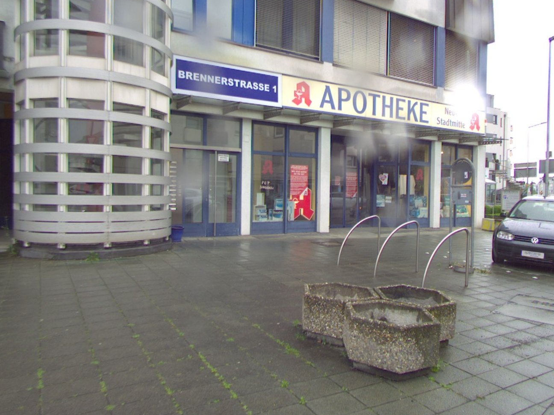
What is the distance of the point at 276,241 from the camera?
10.3m

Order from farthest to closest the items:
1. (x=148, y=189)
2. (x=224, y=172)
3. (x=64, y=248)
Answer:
(x=224, y=172) → (x=148, y=189) → (x=64, y=248)

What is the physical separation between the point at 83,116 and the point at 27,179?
1415mm

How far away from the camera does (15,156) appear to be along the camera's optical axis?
8.07 meters

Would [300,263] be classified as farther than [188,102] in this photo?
No

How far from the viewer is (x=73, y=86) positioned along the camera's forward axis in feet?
24.4

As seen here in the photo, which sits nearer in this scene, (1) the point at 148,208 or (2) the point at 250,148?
(1) the point at 148,208

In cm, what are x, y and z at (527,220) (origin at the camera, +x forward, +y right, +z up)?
(804, 486, -24)

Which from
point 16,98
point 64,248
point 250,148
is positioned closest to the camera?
point 64,248

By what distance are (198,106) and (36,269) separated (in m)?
5.45

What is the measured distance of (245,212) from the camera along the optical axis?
1148cm

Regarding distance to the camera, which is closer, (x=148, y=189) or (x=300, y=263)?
(x=300, y=263)

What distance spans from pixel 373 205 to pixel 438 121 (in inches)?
143

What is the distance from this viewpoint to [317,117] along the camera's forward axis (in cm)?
1131

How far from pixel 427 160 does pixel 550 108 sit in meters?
7.94

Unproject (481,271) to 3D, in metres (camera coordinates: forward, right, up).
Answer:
(7.62, 3.73, -1.12)

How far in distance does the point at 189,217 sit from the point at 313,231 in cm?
364

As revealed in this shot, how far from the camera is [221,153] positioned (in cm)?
1103

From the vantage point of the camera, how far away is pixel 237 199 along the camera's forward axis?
37.2 ft

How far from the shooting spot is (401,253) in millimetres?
9124

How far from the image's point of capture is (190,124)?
480 inches

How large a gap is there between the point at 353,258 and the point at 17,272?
5.64 m

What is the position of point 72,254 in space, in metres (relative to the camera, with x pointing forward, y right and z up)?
(7.45, -3.50, -0.77)
